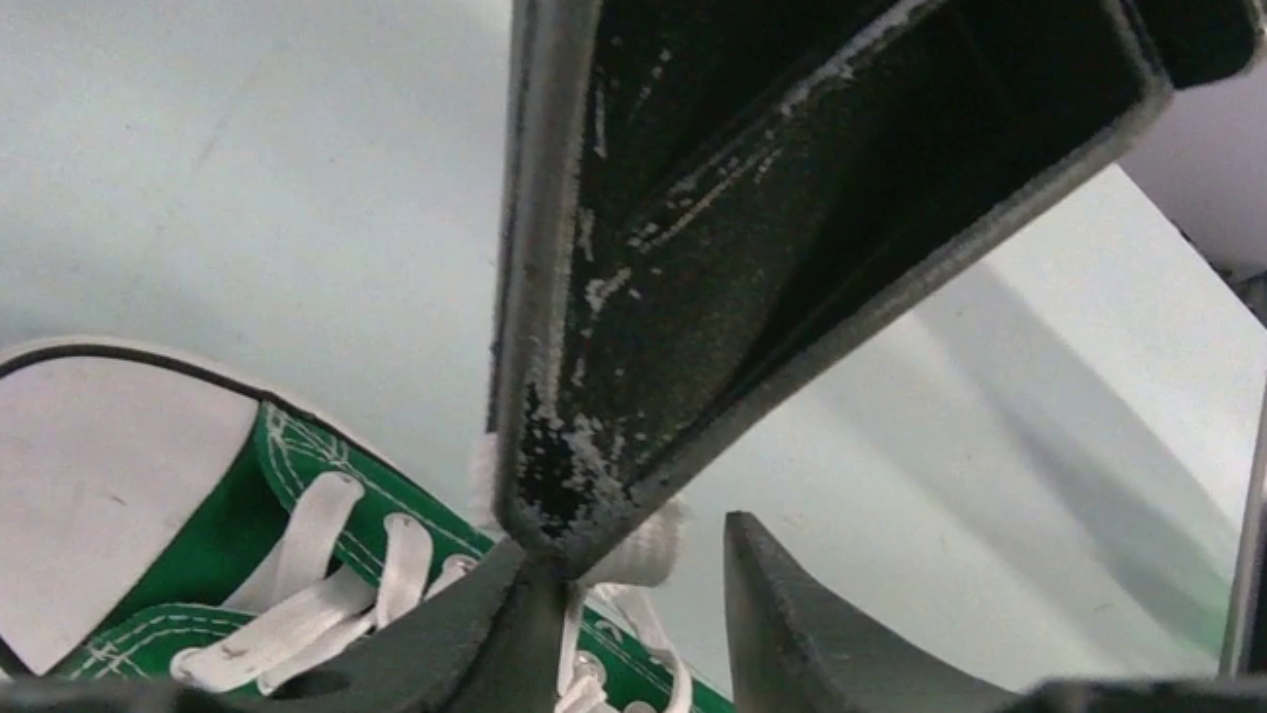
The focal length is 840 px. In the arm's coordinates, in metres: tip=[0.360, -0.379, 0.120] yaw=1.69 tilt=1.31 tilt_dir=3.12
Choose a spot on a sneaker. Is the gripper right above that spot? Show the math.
Sneaker: pixel (158, 528)
Where the gripper would land: (469, 624)
Offset right in the image ≈ -0.080 m
Offset up in the image ≈ 0.007 m
Image right, in the arm's axes = (cos(yaw), sin(yaw)) = (cos(1.69), sin(1.69)) = (-0.119, 0.993)
Image up, in the arm's axes = (-sin(yaw), cos(yaw)) = (-0.993, -0.119)
Move = offset right × image right + offset up × image up = -0.080 × (-0.119, 0.993) + 0.007 × (-0.993, -0.119) = (0.003, -0.080) m
New position = tip + move = (0.360, -0.379) + (0.003, -0.080) = (0.363, -0.459) m
Distance to move = √(0.003² + (-0.080)²) = 0.080 m
Lined up (within 0.02 m)? 0.080 ≥ 0.02, so no
